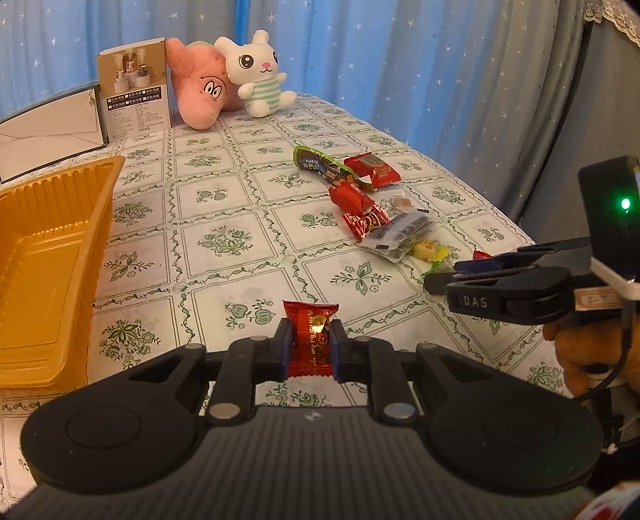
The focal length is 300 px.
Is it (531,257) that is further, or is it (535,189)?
(535,189)

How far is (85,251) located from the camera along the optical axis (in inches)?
6.63

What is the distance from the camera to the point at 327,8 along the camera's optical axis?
2.032ft

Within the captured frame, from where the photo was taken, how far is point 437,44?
0.701m

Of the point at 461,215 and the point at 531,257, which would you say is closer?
the point at 531,257

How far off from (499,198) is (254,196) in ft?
3.763

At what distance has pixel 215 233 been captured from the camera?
11.42 inches

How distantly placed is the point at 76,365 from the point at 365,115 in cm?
96.4

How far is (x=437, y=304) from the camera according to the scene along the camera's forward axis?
0.809 ft

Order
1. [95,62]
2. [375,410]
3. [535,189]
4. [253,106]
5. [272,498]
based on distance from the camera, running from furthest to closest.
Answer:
[535,189], [95,62], [253,106], [375,410], [272,498]

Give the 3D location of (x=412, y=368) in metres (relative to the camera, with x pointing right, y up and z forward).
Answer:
(0.032, -0.037, 0.088)

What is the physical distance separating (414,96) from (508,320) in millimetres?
871

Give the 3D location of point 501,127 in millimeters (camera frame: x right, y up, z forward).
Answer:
(720, 476, 893)

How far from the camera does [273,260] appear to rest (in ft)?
0.890

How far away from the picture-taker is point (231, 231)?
295mm

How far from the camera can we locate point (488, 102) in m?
0.872

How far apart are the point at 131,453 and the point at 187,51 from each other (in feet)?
2.028

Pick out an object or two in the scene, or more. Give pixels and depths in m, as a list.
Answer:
- tablecloth (223, 239): 0.285 m
- red candy packet (311, 339): 0.133 m
